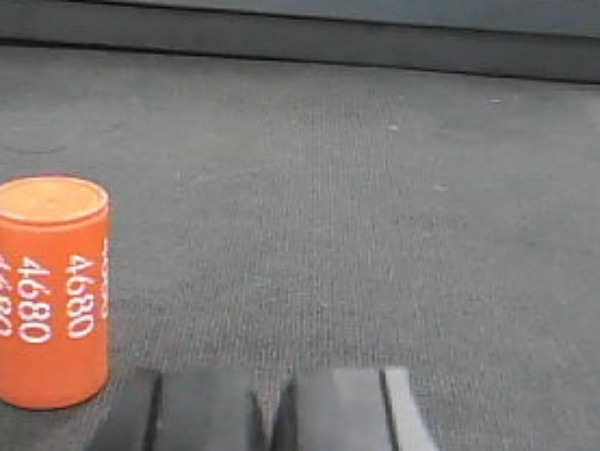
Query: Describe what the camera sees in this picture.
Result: An orange cylinder with white markings stands upright at the left on a dark grey, textured surface. The two dark tips of a gripper show at the bottom edge, and a dark raised strip runs across the top. The rest of the surface is mostly bare, with a few small pale specks.
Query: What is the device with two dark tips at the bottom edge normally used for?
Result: Gripping and picking things up.
Query: The spot at pixel (243, 204) vs the spot at pixel (7, 402), which is nearer the lens? Use a full sentence.
Result: Between the spot at pixel (243, 204) and the spot at pixel (7, 402), the one that comes first in depth is the spot at pixel (7, 402).
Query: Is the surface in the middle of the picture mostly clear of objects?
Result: Yes, it is mostly clear.
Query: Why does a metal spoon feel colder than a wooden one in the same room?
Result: Metal conducts heat away from your hand faster than wood does.
